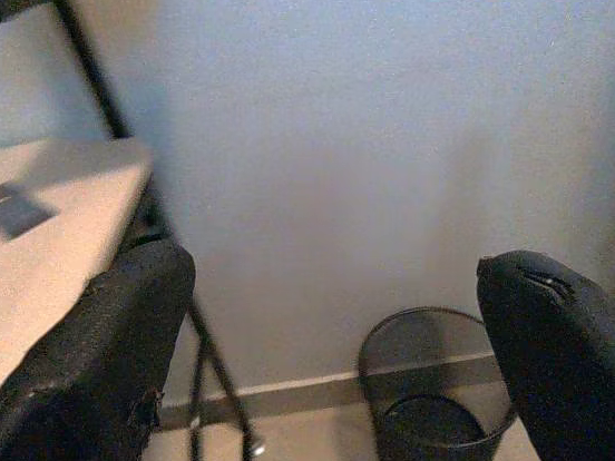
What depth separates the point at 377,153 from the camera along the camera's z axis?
618 mm

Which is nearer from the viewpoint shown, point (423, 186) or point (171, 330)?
point (171, 330)

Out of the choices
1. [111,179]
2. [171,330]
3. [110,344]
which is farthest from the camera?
[111,179]

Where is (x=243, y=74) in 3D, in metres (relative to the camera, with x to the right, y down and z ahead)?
(-0.076, -0.185, 0.537)

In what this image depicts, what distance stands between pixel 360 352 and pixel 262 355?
18.7 cm

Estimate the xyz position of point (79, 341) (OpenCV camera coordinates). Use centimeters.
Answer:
(-3.2, 1.6, 6.3)

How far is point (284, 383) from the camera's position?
90.3cm

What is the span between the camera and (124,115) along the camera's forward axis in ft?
1.772

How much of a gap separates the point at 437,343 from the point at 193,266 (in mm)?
831

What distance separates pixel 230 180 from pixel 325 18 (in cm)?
23.8

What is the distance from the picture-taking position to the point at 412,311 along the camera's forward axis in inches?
31.56

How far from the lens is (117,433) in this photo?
0.065m

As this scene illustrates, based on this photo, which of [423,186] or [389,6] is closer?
[389,6]

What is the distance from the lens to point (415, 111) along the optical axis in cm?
58.6

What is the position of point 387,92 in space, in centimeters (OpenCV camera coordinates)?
(10.0, -17.1, 56.8)

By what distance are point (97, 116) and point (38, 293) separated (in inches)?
11.35

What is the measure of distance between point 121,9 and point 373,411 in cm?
68.9

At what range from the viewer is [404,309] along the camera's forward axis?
808 millimetres

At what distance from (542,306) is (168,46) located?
520mm

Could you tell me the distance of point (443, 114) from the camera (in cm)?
59.1

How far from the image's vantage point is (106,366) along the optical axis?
0.062 metres

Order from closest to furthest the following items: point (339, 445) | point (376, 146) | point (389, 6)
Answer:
point (389, 6)
point (376, 146)
point (339, 445)
